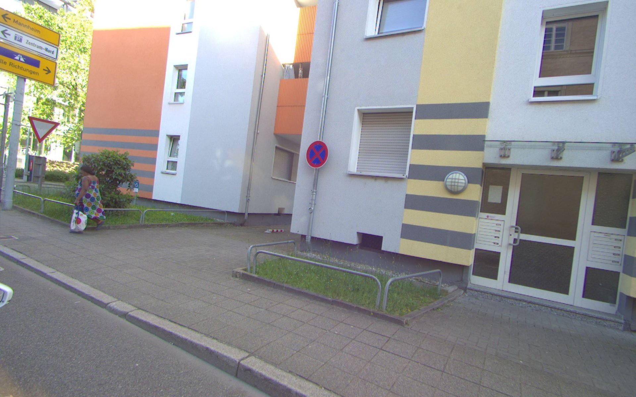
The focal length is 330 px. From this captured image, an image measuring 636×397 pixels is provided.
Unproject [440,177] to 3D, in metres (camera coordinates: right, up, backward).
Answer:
(2.22, 0.52, -5.99)

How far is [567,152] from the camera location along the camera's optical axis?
16.4 ft

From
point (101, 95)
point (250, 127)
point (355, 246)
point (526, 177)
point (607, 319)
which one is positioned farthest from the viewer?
point (101, 95)

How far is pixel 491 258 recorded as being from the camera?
5928mm

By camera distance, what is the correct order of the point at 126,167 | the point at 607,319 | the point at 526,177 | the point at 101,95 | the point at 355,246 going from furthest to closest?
the point at 101,95
the point at 126,167
the point at 355,246
the point at 526,177
the point at 607,319

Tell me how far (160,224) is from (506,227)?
29.0ft

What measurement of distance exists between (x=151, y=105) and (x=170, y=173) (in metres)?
3.13

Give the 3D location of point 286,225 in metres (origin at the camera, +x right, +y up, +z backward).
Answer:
(-1.54, -0.80, -15.22)

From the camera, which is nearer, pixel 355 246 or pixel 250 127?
pixel 355 246

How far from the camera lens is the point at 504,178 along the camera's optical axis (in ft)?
19.3

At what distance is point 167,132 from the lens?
44.3 feet

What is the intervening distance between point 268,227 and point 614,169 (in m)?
10.7

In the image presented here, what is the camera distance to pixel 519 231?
5.70m

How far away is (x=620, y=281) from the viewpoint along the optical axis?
4.96 meters

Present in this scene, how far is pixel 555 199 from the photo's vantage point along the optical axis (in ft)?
23.1

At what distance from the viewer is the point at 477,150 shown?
570 cm

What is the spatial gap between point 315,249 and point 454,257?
2973 mm

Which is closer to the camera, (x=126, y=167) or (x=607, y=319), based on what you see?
(x=607, y=319)

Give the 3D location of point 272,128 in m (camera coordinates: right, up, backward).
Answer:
(-1.89, 3.04, -13.12)

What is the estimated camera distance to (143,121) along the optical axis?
557 inches

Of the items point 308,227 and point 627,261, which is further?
point 308,227

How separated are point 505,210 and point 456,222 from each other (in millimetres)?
901

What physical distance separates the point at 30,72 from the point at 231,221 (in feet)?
23.5
